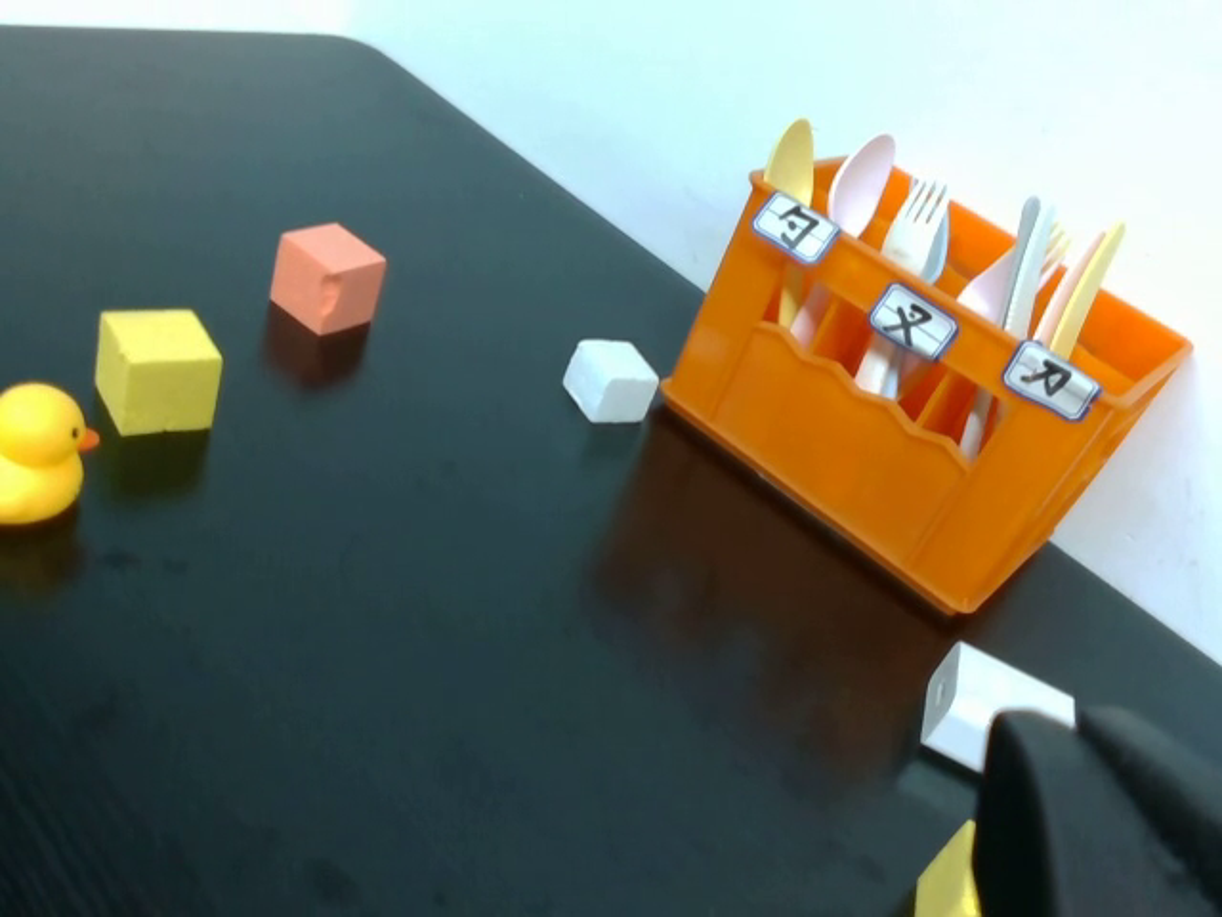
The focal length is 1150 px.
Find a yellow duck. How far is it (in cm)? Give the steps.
Location: (44, 434)
Edges: (49, 386), (49, 518)
Size in the image = 518 − 386 = 132 px
True size ≈ 4.6 cm
Depth = focal length × true size ÷ size in the image = 1150 × 4.6 ÷ 132 = 40.1 cm
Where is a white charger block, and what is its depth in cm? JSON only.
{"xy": [974, 686], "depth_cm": 47.6}
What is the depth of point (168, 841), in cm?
33.2
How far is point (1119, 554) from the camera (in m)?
0.64
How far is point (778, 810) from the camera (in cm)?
42.4
